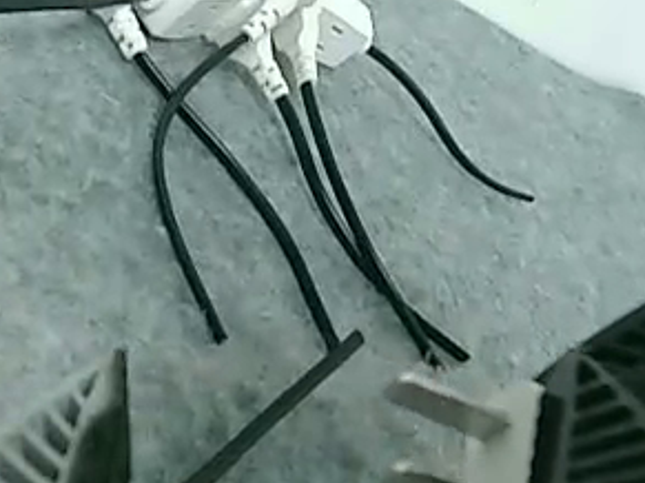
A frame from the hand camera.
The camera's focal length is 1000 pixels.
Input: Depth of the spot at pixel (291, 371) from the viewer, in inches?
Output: That's 12.6 in.
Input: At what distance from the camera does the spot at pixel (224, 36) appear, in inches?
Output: About 15.3 in.
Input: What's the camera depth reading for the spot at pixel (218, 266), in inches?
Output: It's 12.6 in away.
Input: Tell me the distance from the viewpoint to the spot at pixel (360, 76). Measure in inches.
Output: Close to 18.5 in.
